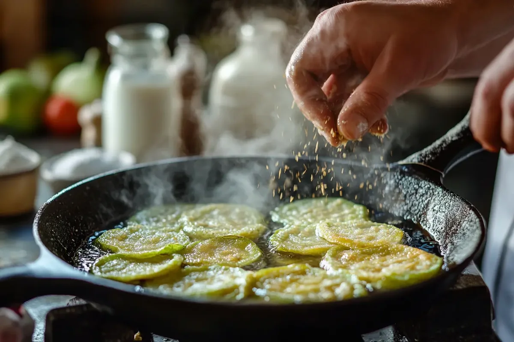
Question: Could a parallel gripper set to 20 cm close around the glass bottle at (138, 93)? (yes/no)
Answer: yes

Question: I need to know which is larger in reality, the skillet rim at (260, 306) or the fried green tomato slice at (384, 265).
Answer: Probably the skillet rim.

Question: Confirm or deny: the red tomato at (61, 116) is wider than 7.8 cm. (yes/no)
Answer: no

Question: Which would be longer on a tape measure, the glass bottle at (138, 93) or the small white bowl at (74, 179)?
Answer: That would be the glass bottle.

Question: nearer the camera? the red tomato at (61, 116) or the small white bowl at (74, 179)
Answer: It looks like the small white bowl is nearer.

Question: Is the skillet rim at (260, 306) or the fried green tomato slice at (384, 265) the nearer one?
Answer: It's the skillet rim.

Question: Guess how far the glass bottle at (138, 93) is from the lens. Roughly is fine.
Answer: 89 cm.

